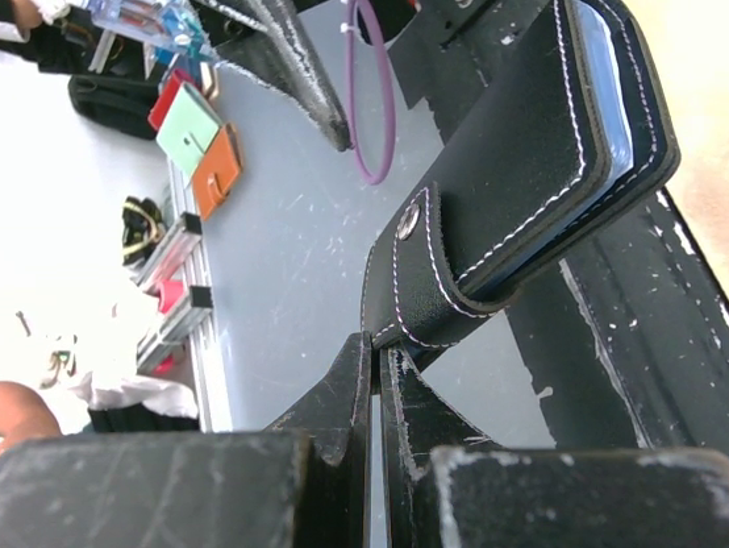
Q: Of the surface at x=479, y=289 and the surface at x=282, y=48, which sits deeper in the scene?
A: The surface at x=282, y=48
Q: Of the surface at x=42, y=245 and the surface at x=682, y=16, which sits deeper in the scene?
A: The surface at x=42, y=245
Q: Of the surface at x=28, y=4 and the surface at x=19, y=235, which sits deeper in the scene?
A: The surface at x=19, y=235
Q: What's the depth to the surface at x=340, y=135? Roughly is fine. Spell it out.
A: Five inches
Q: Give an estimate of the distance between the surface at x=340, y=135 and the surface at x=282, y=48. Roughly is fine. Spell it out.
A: One inch
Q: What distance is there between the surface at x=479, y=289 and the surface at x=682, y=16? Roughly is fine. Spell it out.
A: Ten inches
